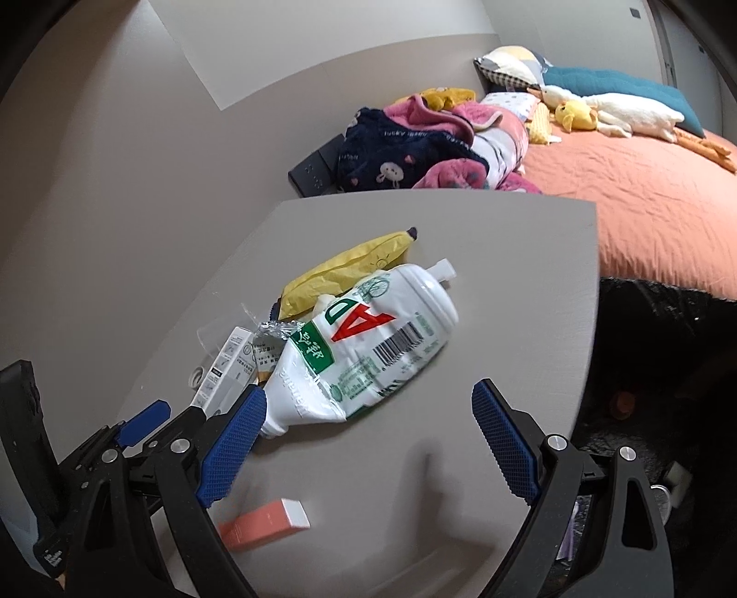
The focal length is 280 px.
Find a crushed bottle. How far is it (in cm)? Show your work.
Pixel: (369, 341)
Endpoints: (327, 308), (388, 396)
Apparent size = sqrt((388 - 327)^2 + (396 - 308)^2) = 107 px
True size: about 6.4 cm
Distance from the camera = focal length * true size / apparent size = 280 * 6.4 / 107 = 16.7 cm
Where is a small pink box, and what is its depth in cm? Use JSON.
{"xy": [263, 522], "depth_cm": 12.5}
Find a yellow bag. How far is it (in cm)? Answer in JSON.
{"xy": [346, 272], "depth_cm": 24.5}
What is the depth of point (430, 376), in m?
0.170
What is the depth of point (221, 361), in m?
0.222
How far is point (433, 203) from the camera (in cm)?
28.5
